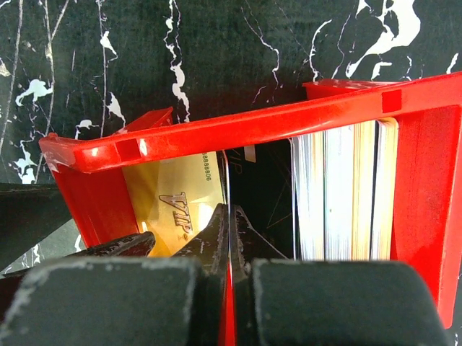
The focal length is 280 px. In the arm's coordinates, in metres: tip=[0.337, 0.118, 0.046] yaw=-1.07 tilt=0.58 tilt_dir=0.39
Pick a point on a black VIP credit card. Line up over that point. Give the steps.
Black VIP credit card: pixel (260, 167)
Spot straight below the gripper: (228, 201)
Error right in the image ≈ 0.017 m
Error up in the image ≈ 0.023 m
Image right, in the arm's axes = (cos(yaw), sin(yaw)) = (cos(-1.07), sin(-1.07)) = (0.480, -0.877)
Image up, in the arm's axes = (-sin(yaw), cos(yaw)) = (0.877, 0.480)
Move = error right · image right + error up · image up = 0.017 · (0.480, -0.877) + 0.023 · (0.877, 0.480) = (0.028, -0.004) m
New position = tip + move = (0.337, 0.118) + (0.028, -0.004) = (0.365, 0.114) m
Distance to move = √(0.028² + (-0.004)²) = 0.028 m
Already lined up (within 0.02 m)? 0.028 ≥ 0.02, so no
